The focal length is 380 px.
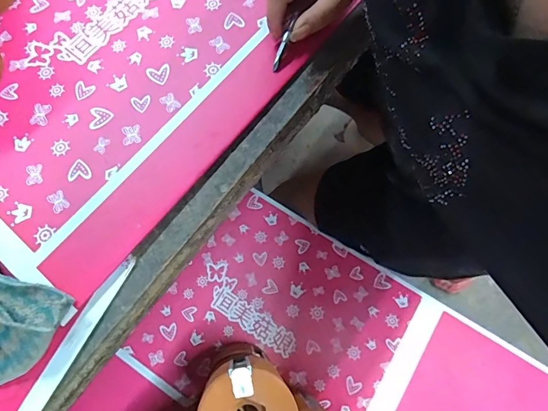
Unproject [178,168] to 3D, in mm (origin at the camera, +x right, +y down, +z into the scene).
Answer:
(-80, -31, 310)

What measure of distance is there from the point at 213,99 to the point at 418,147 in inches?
6.68

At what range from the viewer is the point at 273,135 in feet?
1.080

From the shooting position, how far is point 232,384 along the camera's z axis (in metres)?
0.306

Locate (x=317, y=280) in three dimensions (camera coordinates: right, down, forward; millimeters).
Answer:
(54, 100, 531)

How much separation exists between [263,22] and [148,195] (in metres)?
0.198

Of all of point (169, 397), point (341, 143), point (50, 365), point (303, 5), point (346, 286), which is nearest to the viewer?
point (50, 365)

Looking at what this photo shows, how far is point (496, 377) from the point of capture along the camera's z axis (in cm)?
51.7

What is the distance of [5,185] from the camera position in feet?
0.955

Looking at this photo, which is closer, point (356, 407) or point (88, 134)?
point (88, 134)

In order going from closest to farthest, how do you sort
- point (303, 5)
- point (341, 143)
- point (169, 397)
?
point (303, 5) < point (169, 397) < point (341, 143)

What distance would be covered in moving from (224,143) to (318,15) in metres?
0.132

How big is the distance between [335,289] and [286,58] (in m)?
0.313

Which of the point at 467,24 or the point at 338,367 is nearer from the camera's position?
the point at 467,24

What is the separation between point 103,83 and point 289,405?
0.314m

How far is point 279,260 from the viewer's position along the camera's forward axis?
0.533 m

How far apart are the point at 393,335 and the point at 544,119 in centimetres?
40.1

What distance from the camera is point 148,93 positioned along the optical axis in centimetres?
32.9

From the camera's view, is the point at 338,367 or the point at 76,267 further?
the point at 338,367

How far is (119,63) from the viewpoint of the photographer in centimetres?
33.8

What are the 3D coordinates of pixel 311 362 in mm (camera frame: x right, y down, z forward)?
(44, 197, 505)

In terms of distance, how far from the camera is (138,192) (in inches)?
11.82

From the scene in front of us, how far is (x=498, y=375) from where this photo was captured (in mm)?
517
